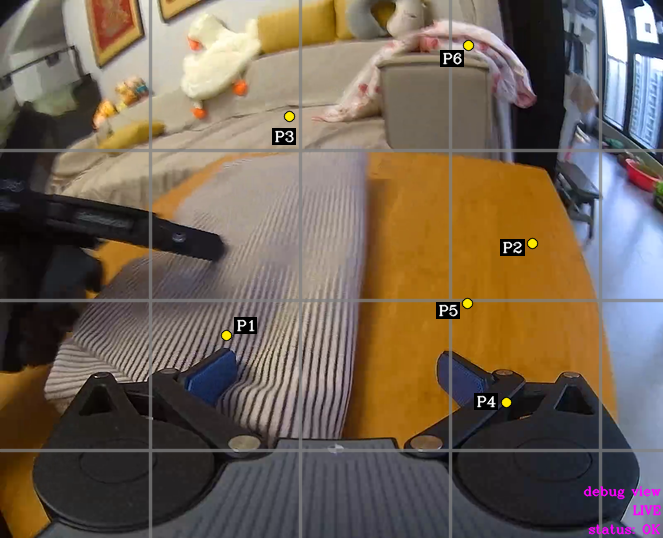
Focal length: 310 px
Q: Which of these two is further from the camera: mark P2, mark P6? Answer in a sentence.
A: My answer is mark P6.
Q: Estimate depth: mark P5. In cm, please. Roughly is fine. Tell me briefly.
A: 18 centimetres, roughly.
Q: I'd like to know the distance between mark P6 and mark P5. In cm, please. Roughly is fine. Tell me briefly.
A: About 69 centimetres apart.
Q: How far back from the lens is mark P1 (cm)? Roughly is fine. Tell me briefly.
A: Close to 15 centimetres.
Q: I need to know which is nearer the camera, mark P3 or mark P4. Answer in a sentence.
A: Mark P4 is closer to the camera.
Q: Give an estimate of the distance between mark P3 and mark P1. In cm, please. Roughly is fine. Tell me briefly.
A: Best guess: 101 centimetres.
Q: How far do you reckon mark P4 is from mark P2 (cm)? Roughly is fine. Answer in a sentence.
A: I get 20 centimetres.
